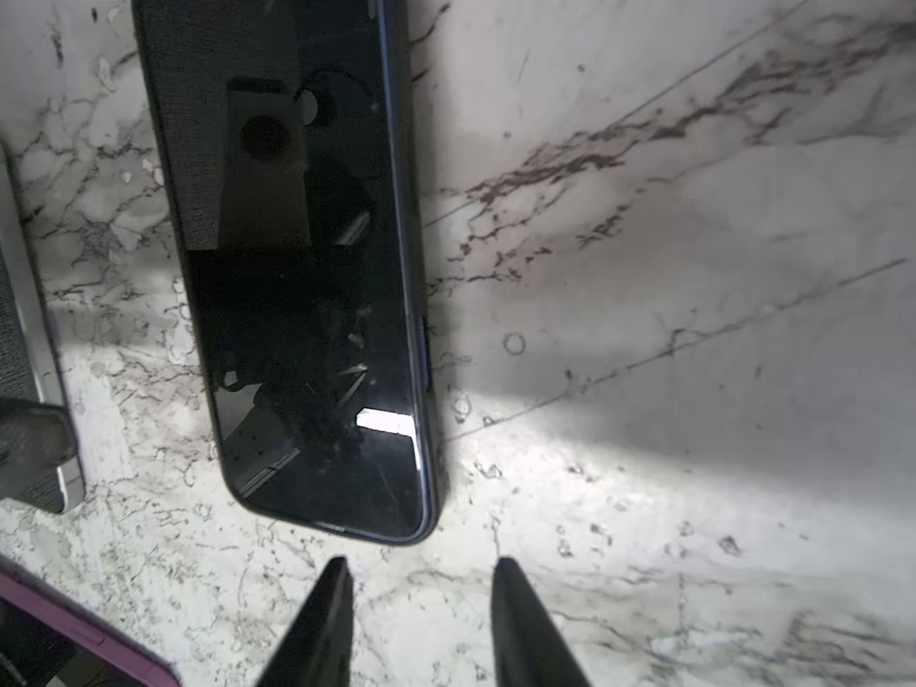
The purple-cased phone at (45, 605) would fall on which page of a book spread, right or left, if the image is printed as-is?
Left.
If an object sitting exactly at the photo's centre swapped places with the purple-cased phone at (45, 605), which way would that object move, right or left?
Left.
